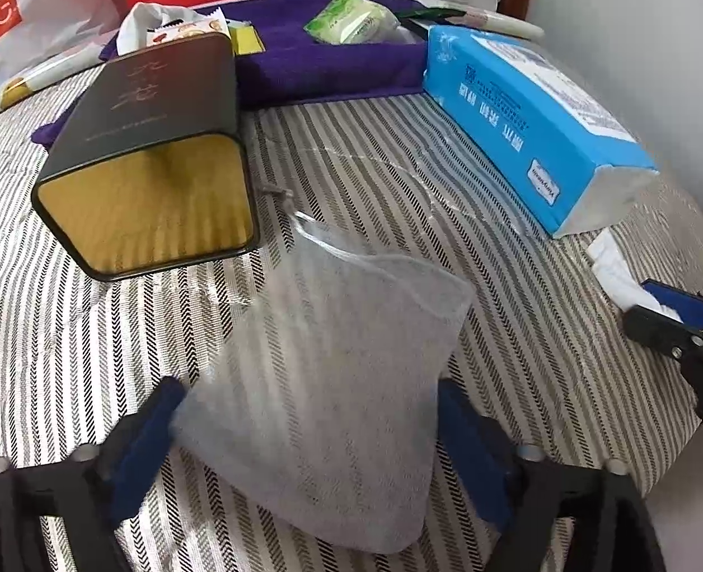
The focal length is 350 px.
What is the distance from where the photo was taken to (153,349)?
11.3 centimetres

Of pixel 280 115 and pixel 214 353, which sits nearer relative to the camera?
pixel 214 353

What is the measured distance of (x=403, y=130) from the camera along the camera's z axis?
0.661 feet

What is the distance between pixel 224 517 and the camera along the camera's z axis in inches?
3.45

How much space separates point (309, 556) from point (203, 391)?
68 millimetres

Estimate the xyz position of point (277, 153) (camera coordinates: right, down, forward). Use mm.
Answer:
(-39, -73, 177)

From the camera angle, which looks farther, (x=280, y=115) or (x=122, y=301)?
(x=280, y=115)

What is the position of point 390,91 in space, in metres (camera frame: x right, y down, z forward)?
(0.033, -0.142, 0.224)

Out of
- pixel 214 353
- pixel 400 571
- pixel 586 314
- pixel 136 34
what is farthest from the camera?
pixel 136 34

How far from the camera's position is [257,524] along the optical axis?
0.289ft

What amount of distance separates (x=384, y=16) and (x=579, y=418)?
287 mm

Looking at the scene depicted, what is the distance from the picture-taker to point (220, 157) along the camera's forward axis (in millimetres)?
97

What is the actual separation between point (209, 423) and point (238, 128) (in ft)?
0.321

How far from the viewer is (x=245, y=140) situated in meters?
0.182

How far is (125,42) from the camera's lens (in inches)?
7.24

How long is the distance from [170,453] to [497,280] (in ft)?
0.491

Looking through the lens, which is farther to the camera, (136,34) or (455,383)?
(136,34)

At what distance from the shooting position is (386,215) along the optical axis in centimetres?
15.9

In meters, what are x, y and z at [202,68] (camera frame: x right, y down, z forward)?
(-0.058, -0.091, 0.112)

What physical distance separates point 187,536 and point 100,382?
67 millimetres

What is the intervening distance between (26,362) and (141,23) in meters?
0.275

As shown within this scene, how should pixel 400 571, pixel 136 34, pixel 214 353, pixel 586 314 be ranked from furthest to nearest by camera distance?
pixel 136 34
pixel 586 314
pixel 214 353
pixel 400 571

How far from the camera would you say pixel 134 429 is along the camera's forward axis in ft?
0.234
